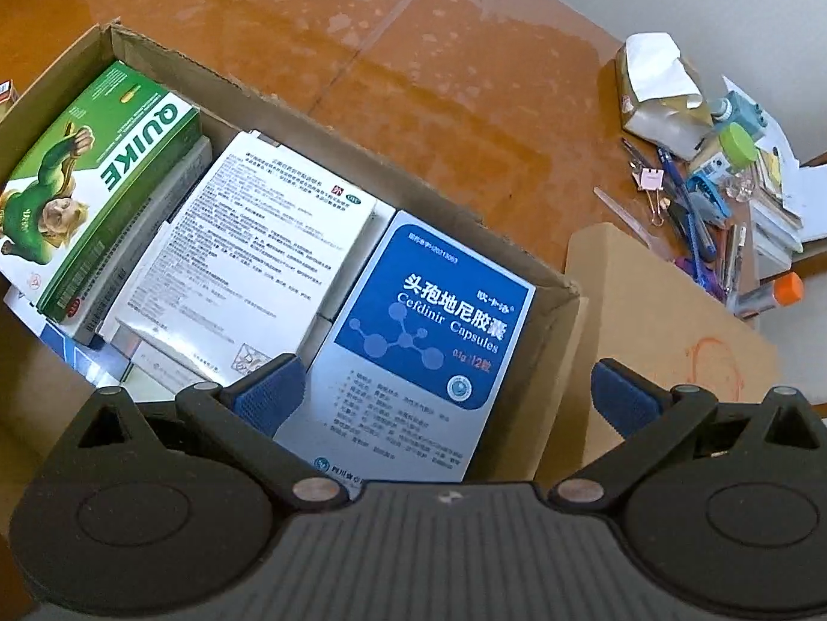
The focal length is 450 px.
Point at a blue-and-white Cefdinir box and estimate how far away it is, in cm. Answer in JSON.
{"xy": [406, 376], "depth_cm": 16.7}
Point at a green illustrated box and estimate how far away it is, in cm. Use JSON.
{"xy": [82, 181], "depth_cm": 15.5}
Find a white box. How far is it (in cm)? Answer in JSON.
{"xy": [89, 306], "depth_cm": 16.0}
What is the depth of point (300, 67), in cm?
32.1
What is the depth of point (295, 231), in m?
0.168
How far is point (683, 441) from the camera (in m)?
0.068
